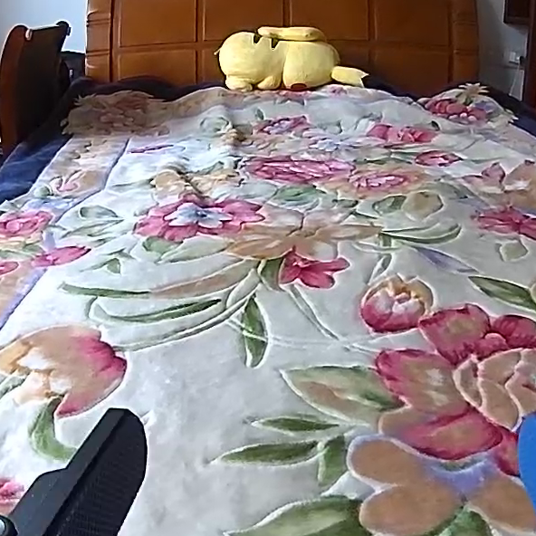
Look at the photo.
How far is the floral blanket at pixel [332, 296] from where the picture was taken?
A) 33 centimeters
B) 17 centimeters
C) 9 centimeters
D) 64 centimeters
D

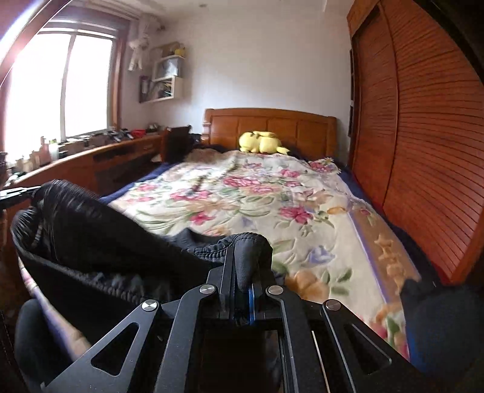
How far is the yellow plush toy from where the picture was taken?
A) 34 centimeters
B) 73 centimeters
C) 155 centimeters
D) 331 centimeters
C

